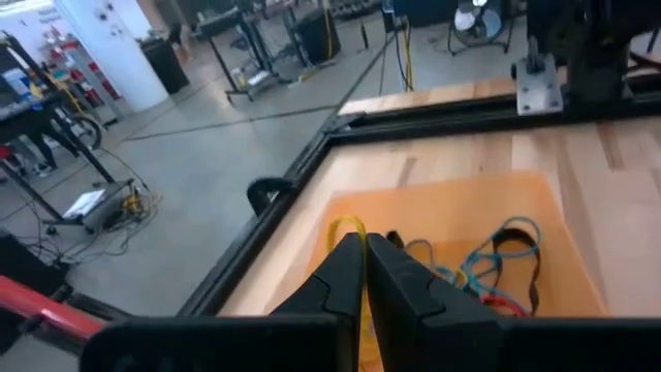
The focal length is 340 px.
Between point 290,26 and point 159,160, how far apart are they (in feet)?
7.320

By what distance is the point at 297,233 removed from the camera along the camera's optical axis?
0.417 meters

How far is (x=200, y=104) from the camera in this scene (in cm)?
480.8

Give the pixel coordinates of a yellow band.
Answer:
[347, 227]

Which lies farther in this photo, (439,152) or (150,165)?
(150,165)

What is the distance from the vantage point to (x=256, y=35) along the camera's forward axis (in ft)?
13.530

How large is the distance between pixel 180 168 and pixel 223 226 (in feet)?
4.424

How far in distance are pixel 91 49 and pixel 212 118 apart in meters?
1.890

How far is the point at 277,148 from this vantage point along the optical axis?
2.867 m

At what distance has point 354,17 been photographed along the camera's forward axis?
182.57 inches

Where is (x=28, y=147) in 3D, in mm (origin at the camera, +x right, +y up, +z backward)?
(-3724, 512, -4040)

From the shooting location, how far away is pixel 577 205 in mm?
310

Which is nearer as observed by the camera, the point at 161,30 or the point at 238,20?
the point at 238,20

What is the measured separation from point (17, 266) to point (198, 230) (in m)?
1.021

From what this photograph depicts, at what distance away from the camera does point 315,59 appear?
432.9 centimetres

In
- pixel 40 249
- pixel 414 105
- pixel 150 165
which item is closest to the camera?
pixel 414 105

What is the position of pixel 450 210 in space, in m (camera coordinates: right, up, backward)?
(0.115, -0.021, -0.328)

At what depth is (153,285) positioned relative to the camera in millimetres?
1933
